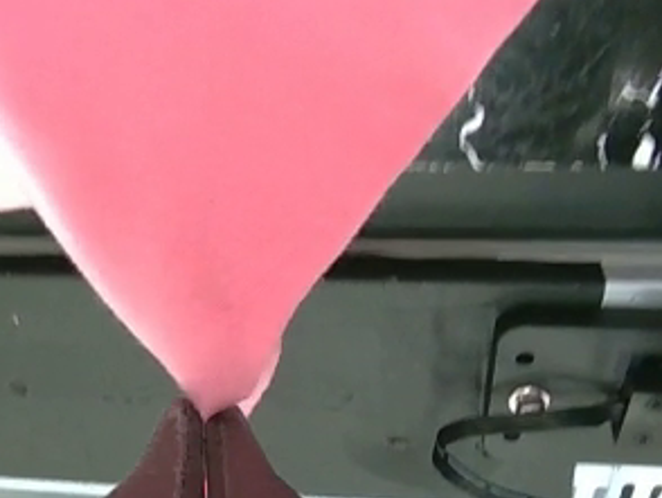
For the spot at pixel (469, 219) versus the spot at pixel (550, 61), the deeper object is the spot at pixel (469, 219).
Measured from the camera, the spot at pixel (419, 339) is 31.5 cm away.
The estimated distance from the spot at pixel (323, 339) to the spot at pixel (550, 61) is 12.3 cm.
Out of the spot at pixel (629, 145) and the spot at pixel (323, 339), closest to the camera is the spot at pixel (629, 145).
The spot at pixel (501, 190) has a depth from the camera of 28.0 cm.
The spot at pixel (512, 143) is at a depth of 26.7 cm.
